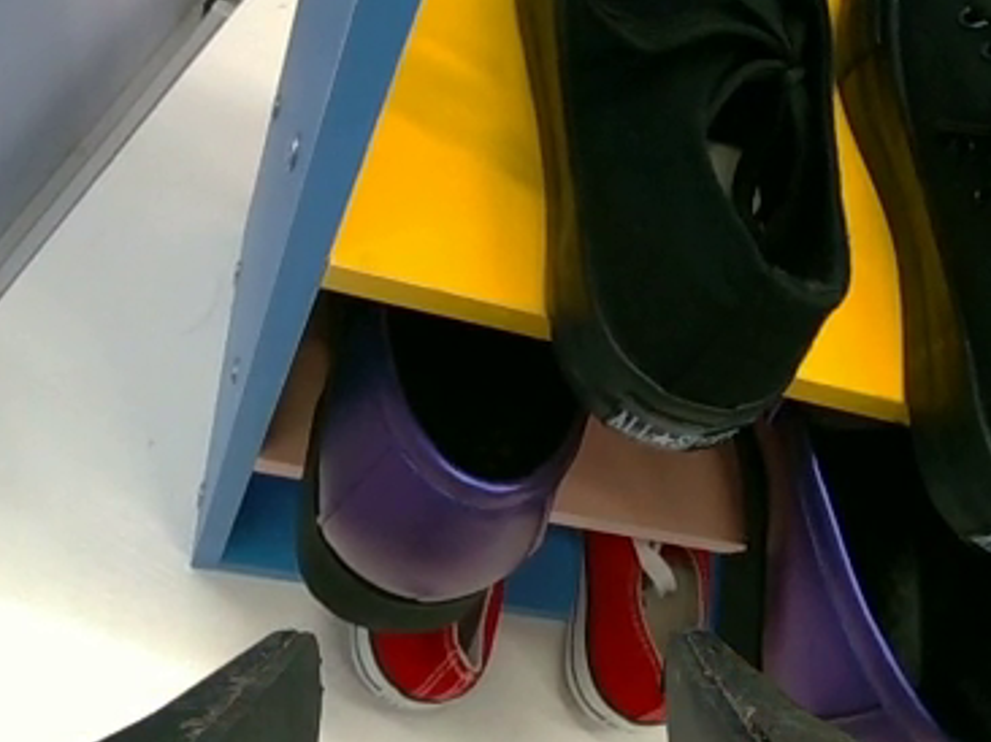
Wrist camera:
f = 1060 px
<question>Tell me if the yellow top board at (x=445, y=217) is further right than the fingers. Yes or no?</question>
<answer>no</answer>
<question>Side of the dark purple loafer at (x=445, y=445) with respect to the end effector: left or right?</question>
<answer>left</answer>
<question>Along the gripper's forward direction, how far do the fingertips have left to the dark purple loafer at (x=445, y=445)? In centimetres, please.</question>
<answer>13.5</answer>
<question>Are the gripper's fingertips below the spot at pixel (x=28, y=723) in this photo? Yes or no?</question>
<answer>no</answer>
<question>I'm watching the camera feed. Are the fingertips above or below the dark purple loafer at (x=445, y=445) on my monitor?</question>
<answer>below</answer>
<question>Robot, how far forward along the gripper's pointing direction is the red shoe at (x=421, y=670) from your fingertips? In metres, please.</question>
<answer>0.164</answer>
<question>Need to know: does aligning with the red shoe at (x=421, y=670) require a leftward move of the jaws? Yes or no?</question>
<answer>yes</answer>
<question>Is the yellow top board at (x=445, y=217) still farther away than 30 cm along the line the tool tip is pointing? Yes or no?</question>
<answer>no</answer>
